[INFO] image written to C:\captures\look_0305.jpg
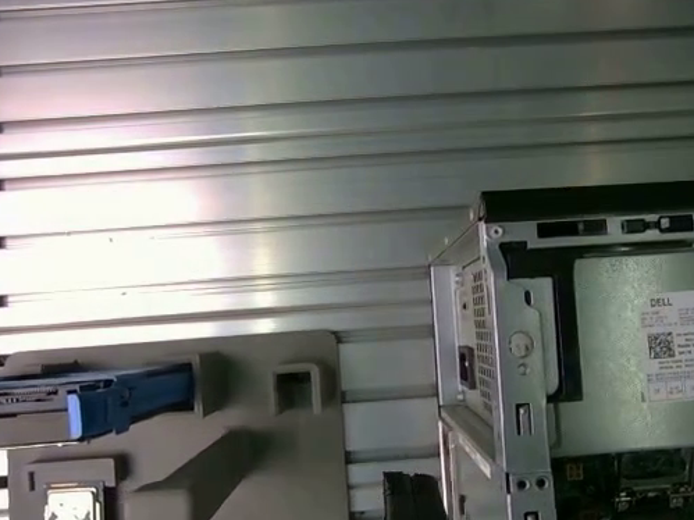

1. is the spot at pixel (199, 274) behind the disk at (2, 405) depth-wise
yes
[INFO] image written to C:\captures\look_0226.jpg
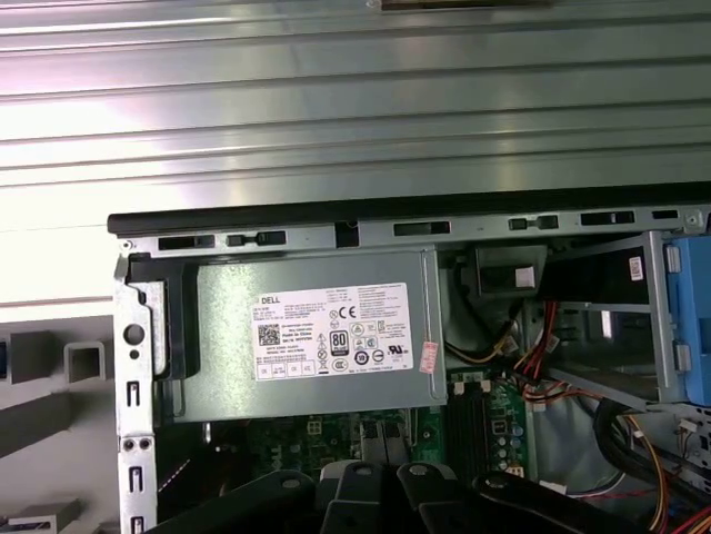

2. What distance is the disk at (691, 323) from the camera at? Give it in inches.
8.3 inches
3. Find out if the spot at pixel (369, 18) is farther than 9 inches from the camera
yes
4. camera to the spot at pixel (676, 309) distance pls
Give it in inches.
8.5 inches
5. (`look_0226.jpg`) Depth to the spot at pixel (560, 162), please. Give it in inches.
15.3 inches
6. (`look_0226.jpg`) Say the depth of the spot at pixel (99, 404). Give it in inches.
14.2 inches
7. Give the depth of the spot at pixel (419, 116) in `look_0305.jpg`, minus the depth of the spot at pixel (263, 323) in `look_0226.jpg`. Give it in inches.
6.7 inches
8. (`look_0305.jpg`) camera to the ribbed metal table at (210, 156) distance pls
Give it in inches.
15.2 inches
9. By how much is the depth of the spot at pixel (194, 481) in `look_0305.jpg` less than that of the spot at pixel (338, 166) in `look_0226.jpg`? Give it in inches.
6.0 inches
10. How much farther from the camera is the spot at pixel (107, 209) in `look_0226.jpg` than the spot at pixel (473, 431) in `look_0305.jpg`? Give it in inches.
4.6 inches
